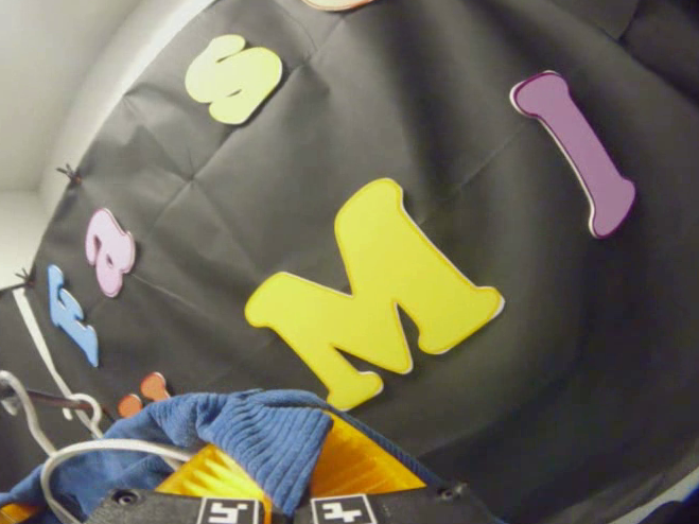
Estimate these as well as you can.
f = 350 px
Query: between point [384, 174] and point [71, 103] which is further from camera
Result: Point [71, 103].
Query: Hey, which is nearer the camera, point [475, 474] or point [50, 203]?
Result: Point [475, 474].
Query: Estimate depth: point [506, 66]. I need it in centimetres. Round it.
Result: Approx. 43 cm.
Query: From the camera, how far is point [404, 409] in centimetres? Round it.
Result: Approx. 51 cm.
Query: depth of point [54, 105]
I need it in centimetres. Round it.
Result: Approx. 125 cm.
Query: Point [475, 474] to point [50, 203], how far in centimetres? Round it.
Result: Approx. 266 cm.
